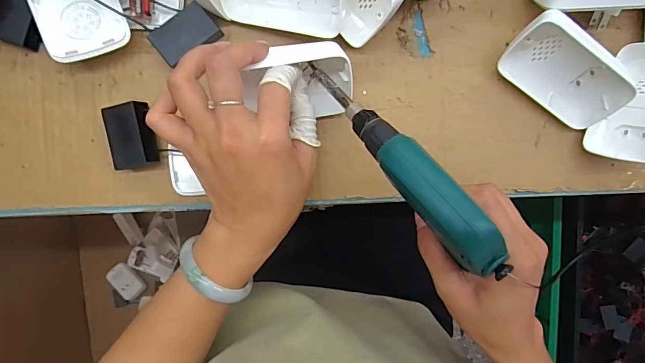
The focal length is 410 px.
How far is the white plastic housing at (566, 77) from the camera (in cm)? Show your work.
Edge pixels: (521, 32), (614, 113)
Real span parallel to the image plane ≈ 9.9 cm
Span in the image = √((614 - 521)² + (113 - 32)²) = 123 px
Distance from the camera = focal length × real span / span in the image = 410 × 9.9 / 123 = 33.0 cm
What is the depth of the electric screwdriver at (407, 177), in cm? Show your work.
Edge pixels: (311, 63), (487, 276)
Real span parallel to the image plane ≈ 17.6 cm
Span in the image = √((487 - 311)² + (276 - 63)²) = 276 px
Distance from the camera = focal length × real span / span in the image = 410 × 17.6 / 276 = 26.1 cm
